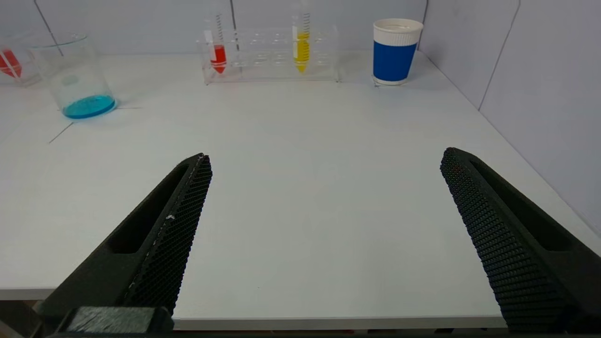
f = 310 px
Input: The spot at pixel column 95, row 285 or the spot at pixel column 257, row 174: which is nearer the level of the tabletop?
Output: The spot at pixel column 257, row 174
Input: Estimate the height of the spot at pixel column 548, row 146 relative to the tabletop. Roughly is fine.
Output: 3 cm
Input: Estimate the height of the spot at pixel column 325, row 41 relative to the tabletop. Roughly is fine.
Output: 3 cm
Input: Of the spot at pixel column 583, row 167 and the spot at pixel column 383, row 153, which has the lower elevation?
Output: The spot at pixel column 383, row 153
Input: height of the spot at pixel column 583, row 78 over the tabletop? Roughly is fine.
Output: 10 cm
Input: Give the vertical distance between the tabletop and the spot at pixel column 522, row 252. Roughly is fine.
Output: 15 cm
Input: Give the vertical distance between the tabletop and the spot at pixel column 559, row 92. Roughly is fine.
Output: 8 cm
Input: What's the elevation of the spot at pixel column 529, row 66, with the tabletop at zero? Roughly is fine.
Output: 9 cm
